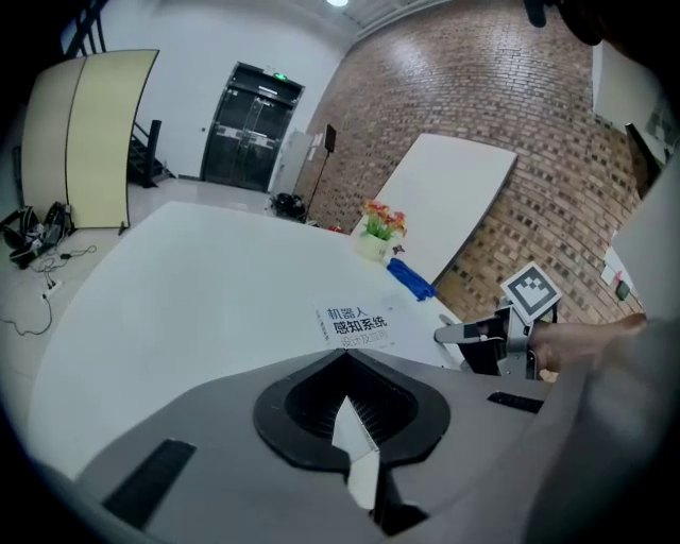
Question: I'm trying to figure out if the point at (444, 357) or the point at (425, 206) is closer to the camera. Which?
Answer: point at (444, 357)

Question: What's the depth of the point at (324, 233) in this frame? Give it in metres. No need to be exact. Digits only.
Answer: 0.59

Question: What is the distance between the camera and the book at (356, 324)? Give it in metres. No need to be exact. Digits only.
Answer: 0.25

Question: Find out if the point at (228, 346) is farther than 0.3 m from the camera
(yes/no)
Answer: No.

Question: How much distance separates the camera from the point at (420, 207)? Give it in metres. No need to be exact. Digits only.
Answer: 1.07

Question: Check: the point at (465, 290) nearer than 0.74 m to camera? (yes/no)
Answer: No.

